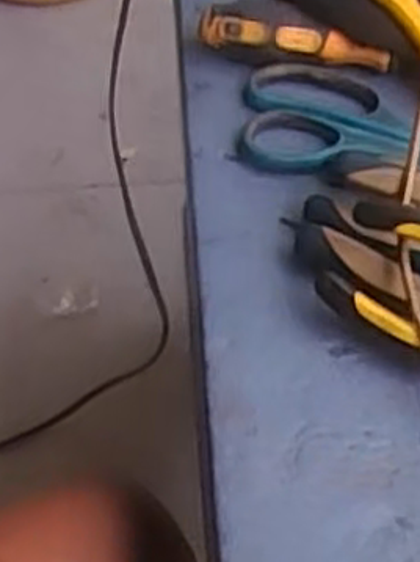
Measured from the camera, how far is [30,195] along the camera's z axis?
1498 mm

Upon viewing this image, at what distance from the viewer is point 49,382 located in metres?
1.246

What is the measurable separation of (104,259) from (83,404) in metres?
0.230

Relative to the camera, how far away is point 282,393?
45.7 cm

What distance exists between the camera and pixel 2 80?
1.679 m

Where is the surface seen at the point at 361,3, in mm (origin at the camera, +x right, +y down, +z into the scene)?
(82, -150, 577)

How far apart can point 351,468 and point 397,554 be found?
0.039 meters

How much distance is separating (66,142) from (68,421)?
50.6 cm

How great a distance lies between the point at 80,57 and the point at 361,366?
1285mm

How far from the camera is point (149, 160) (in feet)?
4.978

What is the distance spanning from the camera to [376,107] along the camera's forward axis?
55.5cm

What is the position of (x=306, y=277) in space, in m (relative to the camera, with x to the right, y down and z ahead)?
(0.043, -0.002, 0.486)

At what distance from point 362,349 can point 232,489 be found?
3.34 inches

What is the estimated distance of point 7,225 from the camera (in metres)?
1.465

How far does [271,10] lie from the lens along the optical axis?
22.76 inches

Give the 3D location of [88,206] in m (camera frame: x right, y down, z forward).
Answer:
(-0.166, -0.102, 1.453)

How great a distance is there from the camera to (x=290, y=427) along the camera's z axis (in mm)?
448

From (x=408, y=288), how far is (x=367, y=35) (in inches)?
6.76
